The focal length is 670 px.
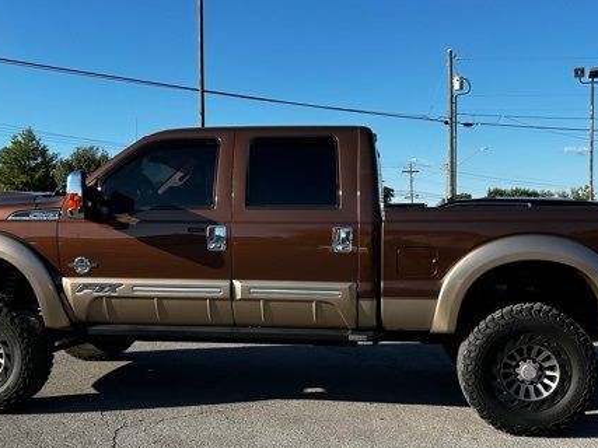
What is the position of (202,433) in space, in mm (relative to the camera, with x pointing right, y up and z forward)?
(-670, -1451, 4575)

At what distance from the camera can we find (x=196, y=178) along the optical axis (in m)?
5.13

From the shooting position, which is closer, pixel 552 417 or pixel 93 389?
pixel 552 417

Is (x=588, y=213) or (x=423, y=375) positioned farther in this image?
(x=423, y=375)

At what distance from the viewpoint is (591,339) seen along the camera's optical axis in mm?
4876

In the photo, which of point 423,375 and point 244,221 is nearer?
point 244,221

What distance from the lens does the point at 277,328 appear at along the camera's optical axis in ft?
16.1

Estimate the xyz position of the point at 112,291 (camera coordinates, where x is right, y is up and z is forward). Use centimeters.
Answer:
(-139, -51, 502)

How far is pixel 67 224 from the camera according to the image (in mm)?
5077

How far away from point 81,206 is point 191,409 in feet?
5.73

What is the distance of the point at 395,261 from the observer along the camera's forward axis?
4.70 m

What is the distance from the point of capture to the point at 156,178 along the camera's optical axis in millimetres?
5161

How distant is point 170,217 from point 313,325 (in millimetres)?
1319

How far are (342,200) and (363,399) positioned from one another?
1766mm

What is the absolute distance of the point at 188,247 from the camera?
4.92 m

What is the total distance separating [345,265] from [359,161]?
0.77m

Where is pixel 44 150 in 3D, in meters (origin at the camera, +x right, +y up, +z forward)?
(-25.88, 7.41, 69.40)

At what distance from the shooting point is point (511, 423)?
4512mm

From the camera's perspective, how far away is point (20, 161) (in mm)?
67219

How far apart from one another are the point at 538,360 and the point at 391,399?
1386mm

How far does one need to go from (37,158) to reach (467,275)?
6979 centimetres
